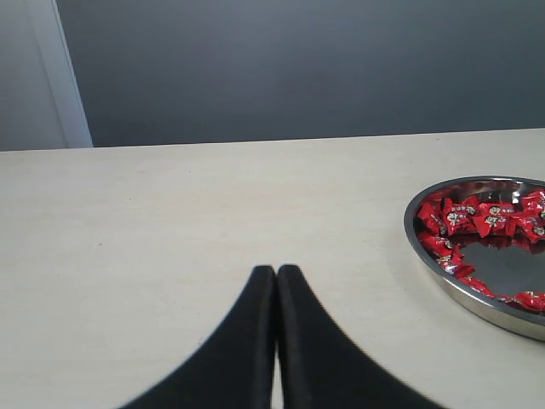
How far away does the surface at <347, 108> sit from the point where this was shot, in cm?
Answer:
94.0 centimeters.
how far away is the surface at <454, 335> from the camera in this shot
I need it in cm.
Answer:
35.3 centimeters.
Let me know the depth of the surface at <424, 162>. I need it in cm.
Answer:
64.4 centimeters.
